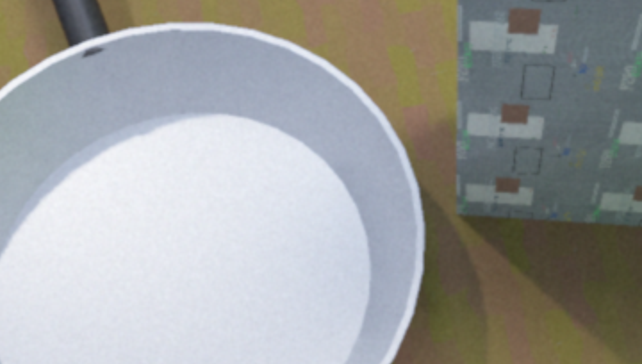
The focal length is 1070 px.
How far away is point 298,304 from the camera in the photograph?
512mm

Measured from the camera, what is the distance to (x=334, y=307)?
1.671 ft

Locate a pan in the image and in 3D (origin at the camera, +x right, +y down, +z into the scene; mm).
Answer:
(154, 250), at (-82, 34, 534)

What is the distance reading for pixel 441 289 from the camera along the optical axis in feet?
1.679

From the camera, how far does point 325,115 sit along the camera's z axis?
0.535m

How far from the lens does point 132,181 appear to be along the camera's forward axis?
55.4 centimetres
